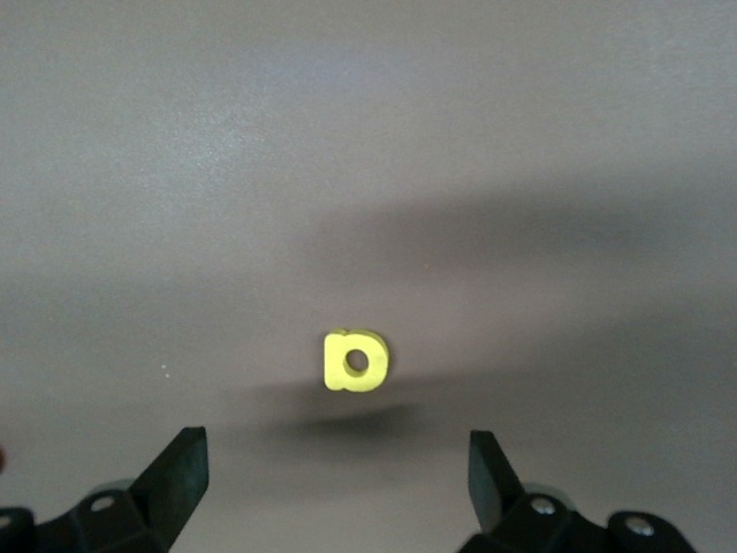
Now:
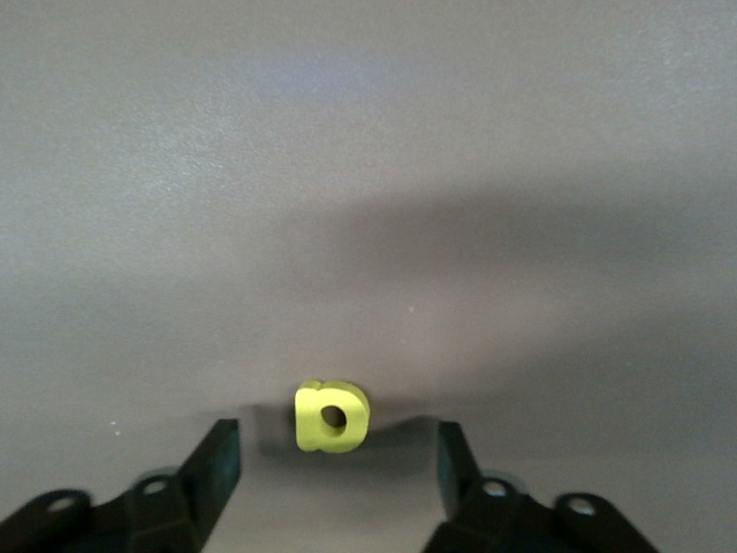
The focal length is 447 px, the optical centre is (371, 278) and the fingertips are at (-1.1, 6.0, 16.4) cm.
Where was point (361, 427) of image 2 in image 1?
[381, 369]
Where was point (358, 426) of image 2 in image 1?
[379, 368]
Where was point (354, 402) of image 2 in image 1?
[375, 347]
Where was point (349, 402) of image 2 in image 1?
[371, 347]
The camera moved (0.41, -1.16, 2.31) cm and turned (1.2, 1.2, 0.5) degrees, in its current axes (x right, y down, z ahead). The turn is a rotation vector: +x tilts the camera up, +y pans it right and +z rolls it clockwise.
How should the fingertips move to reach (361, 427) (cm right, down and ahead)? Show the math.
Match in image 1: (381, 369)
Lens distortion: small
Corrected for the turn = (381, 369) rotated by (-1.2, -1.2, -0.5) degrees = (372, 379)
Shift in y = 379 - 427 = -48 px
Pixels from centre = 379 - 278 = 101 px
Depth = (focal length * move down - pixels from centre * move ahead) / shift = (447 * (-1.16) - 101 * 2.31) / (-48) = (-518.52 - 233.31) / (-48) = -751.83 / (-48) = 15.7 cm
Right of the camera = (x - centre x) * depth / focal length = (361 - 371) * 15.7 / 447 = -0.4 cm
Down from the camera = (y - centre y) * depth / focal length = (427 - 278) * 15.7 / 447 = 5.2 cm
Offset = (right, down, depth) - fingertips = (-0.4, 5.2, 15.7) - (-1.1, 6.0, 16.4) = (0.7, -0.8, -0.7) cm
Between the fingers? yes
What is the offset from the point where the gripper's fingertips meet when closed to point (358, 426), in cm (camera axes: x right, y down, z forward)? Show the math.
Match in image 1: (379, 368)
Lens distortion: small
Corrected for the turn = (379, 368) rotated by (-1.2, -1.2, -0.5) degrees = (370, 378)
Shift in y = 378 - 426 = -48 px
Pixels from centre = 378 - 278 = 100 px
Depth = (focal length * move down - pixels from centre * move ahead) / shift = (447 * (-1.16) - 100 * 2.31) / (-48) = (-518.52 - 231) / (-48) = -749.52 / (-48) = 15.6 cm
Right of the camera = (x - centre x) * depth / focal length = (358 - 371) * 15.6 / 447 = -0.5 cm
Down from the camera = (y - centre y) * depth / focal length = (426 - 278) * 15.6 / 447 = 5.2 cm
Offset = (right, down, depth) - fingertips = (-0.5, 5.2, 15.6) - (-1.1, 6.0, 16.4) = (0.6, -0.8, -0.8) cm
Between the fingers? yes
